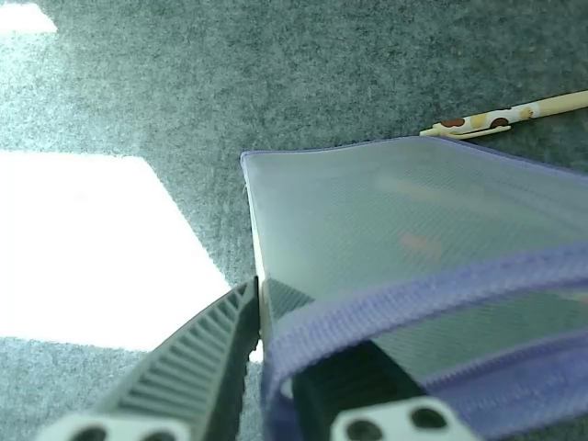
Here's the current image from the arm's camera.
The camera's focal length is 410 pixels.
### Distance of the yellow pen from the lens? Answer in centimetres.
27.6 cm

